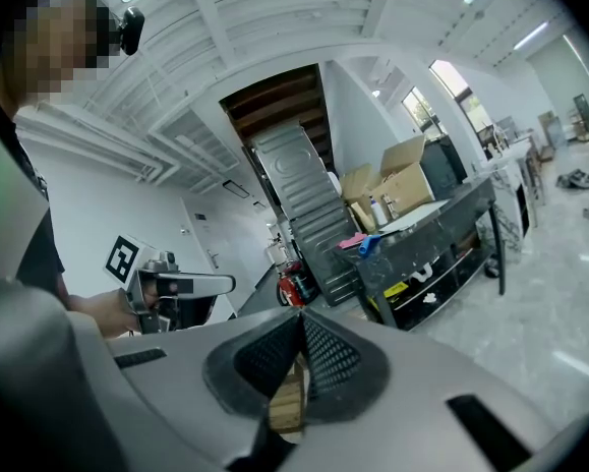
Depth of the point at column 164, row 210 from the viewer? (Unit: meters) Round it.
1.7
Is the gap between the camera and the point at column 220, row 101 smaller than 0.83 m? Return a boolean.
false
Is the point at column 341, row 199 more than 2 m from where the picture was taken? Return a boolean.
false
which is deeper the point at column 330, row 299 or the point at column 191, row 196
point at column 191, row 196
